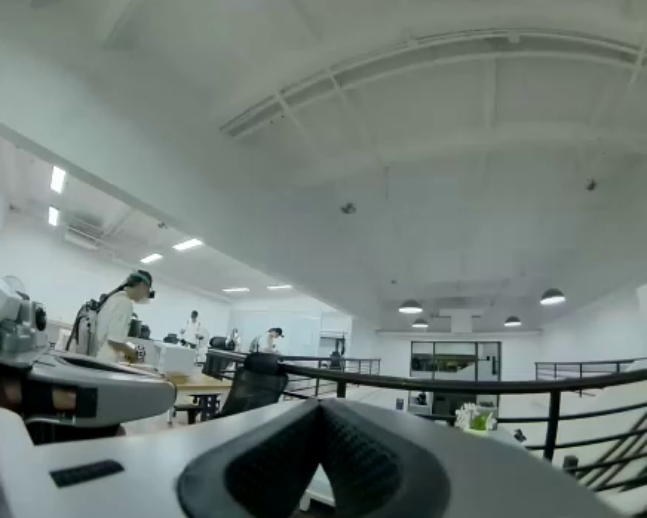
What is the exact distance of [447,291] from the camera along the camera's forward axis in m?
6.229

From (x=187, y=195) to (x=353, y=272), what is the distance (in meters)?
3.983

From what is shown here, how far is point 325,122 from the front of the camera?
2453 millimetres

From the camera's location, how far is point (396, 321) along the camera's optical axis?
23.558 feet

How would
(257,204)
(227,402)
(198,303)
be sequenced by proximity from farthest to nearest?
(198,303) > (257,204) > (227,402)

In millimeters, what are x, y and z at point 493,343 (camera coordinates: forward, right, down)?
(6274, 5932, 2777)

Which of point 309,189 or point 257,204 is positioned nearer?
point 257,204

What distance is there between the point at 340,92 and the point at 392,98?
616 mm

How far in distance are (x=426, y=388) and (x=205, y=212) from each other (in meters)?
2.576

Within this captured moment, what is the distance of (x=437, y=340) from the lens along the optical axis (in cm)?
692.4

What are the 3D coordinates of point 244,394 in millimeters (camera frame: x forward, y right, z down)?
(1448, -610, 1012)

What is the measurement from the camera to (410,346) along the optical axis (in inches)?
283.28

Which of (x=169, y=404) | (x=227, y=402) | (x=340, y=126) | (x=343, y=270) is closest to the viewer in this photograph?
(x=169, y=404)

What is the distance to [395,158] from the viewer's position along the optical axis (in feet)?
8.999

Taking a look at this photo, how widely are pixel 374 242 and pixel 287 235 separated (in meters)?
2.059

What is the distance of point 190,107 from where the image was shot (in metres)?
2.017

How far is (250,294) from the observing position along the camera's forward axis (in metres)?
6.769

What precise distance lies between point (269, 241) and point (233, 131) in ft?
4.857

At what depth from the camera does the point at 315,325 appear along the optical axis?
6.083 m

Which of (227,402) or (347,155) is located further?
(347,155)

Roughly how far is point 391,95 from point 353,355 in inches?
235.99

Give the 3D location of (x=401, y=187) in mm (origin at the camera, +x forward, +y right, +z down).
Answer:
(3255, 1167, -1092)
